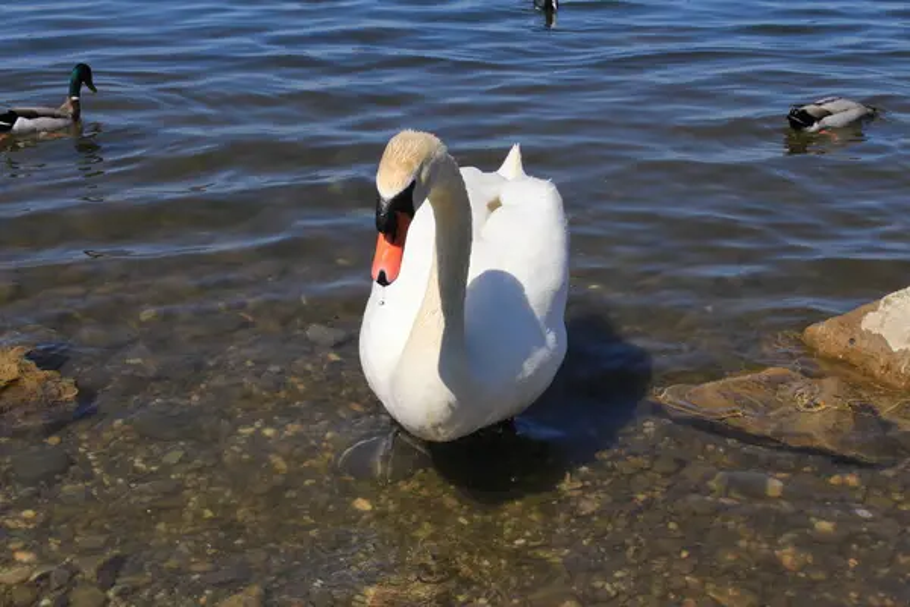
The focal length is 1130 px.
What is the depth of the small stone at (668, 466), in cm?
569.9
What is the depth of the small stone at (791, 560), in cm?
503.5
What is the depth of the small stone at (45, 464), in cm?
556.6
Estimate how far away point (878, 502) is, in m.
5.38
